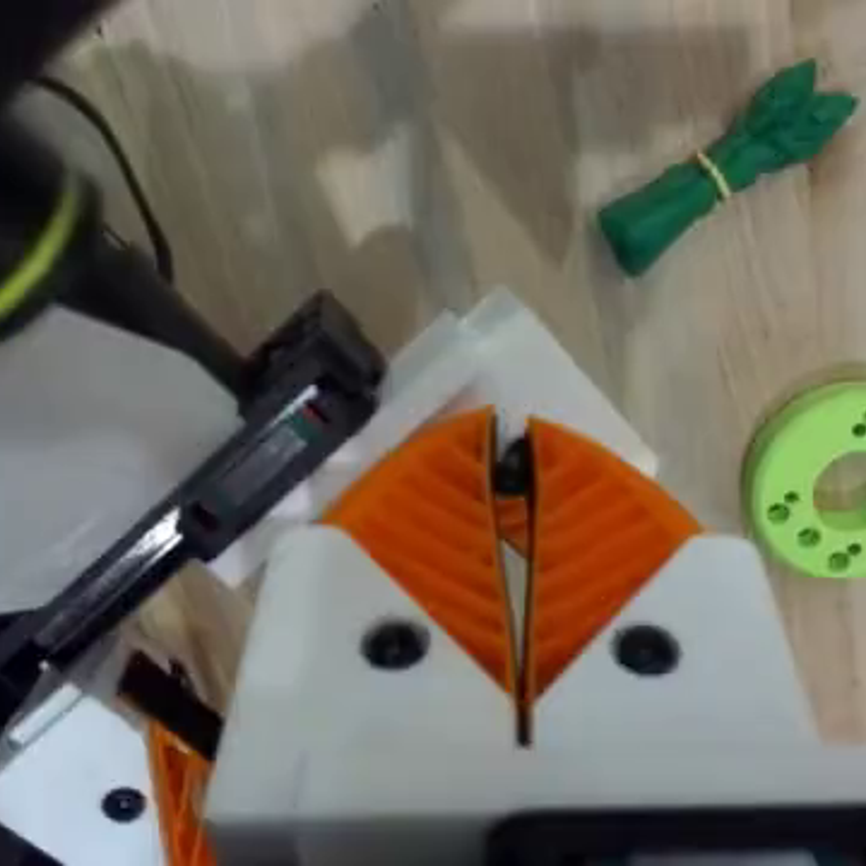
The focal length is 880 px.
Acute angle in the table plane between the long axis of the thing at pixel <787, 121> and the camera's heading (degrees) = 46
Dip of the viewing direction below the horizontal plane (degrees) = 68
